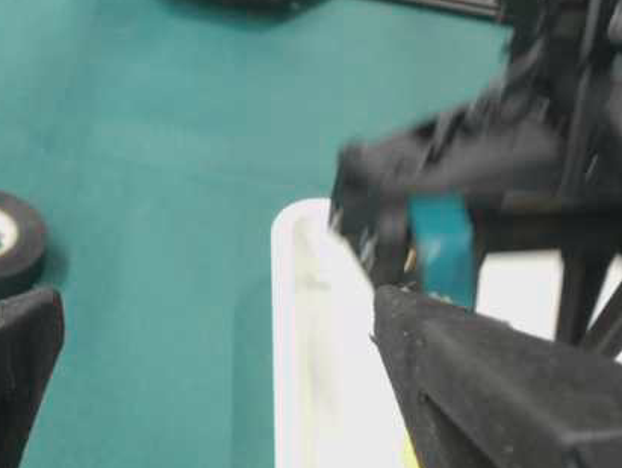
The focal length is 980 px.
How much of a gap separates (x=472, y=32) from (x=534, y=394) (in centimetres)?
67.6

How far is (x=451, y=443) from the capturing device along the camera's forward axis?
0.129 m

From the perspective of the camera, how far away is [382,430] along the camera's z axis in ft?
1.514

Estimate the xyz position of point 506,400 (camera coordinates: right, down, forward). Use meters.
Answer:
(0.020, 0.017, 0.100)

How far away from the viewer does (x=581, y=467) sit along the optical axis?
8.4 centimetres

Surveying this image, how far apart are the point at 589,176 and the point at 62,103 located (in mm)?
354

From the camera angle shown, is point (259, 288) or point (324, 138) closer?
point (259, 288)

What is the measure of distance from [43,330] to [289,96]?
50.4 cm

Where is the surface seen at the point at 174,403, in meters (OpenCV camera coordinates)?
(-0.062, 0.077, 0.442)

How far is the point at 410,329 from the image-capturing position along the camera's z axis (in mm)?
135

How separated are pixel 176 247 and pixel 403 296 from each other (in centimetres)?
38.0

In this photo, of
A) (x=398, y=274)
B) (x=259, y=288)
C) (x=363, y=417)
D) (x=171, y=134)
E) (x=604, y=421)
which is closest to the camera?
(x=604, y=421)

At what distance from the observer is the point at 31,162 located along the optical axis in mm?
533

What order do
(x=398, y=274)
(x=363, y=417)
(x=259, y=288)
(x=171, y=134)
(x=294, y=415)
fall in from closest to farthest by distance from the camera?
(x=398, y=274) < (x=294, y=415) < (x=363, y=417) < (x=259, y=288) < (x=171, y=134)

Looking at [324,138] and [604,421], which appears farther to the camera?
[324,138]

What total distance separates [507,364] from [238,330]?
0.380 m

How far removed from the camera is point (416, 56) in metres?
0.704

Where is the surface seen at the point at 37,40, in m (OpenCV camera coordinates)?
(-0.173, -0.122, 0.615)

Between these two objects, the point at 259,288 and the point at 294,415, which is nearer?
the point at 294,415

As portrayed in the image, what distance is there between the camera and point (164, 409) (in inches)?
17.23

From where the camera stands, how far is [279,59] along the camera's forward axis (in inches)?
25.98

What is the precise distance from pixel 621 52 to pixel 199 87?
34.6cm

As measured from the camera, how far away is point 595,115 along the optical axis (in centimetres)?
31.2
